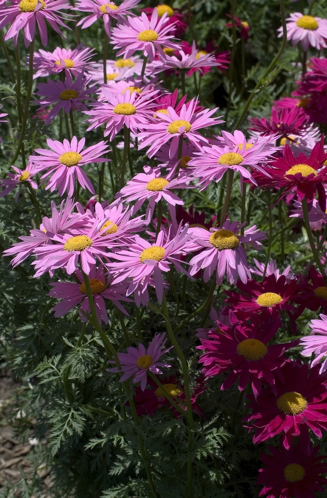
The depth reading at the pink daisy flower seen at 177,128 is 57 cm.
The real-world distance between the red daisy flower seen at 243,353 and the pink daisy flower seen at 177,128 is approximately 17 cm.
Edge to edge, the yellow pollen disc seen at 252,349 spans 2 cm.
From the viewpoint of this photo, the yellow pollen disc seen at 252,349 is 54 cm away.
